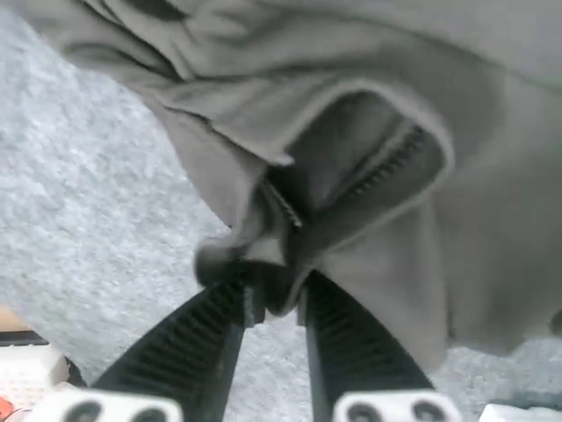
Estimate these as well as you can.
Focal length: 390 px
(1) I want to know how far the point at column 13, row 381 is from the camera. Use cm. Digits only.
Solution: 22.8
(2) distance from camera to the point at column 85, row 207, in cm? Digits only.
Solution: 16.1
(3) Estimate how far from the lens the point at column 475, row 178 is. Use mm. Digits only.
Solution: 124
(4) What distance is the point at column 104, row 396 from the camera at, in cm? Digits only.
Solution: 7.2
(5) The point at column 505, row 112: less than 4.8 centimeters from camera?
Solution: no
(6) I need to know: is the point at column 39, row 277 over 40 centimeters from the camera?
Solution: no
